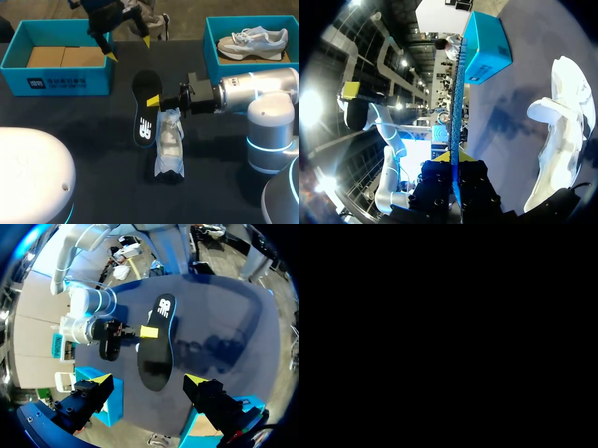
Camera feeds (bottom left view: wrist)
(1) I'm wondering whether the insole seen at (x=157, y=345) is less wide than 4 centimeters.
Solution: no
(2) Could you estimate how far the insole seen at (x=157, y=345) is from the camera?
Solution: approx. 225 millimeters
